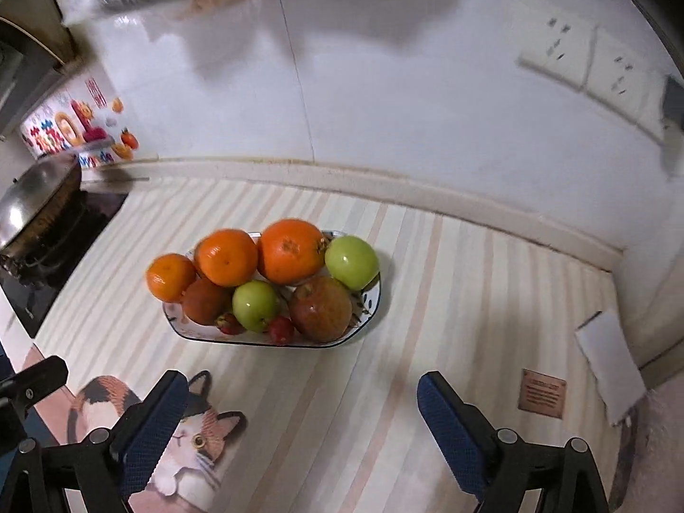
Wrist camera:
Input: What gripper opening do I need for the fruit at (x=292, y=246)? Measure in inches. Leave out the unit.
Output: 3
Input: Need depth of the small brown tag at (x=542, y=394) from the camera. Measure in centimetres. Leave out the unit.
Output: 24
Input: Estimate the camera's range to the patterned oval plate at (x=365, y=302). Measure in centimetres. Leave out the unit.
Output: 32
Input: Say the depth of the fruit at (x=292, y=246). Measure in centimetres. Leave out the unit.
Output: 31
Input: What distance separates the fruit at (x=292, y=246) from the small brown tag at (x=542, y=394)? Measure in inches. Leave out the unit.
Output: 13
